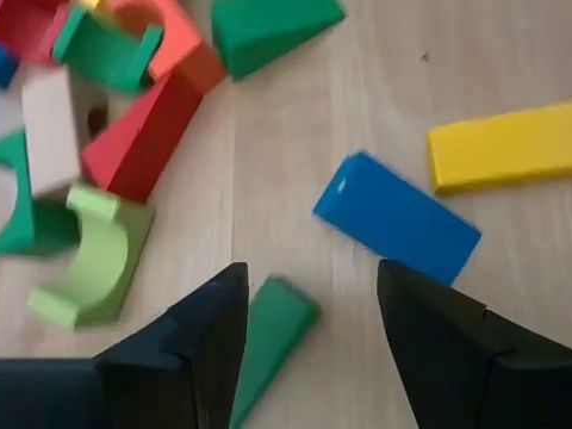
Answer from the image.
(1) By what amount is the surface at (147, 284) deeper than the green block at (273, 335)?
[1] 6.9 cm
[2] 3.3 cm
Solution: 2
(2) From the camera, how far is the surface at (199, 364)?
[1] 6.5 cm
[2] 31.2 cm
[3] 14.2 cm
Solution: 1
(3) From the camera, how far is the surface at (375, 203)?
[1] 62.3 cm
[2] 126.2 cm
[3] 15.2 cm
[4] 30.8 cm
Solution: 3
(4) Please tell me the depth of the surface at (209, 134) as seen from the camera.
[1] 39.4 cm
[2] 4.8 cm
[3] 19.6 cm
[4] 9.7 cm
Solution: 3
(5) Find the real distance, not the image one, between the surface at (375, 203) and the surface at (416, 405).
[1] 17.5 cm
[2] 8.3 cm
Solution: 2
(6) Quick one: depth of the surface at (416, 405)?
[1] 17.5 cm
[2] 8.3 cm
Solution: 2
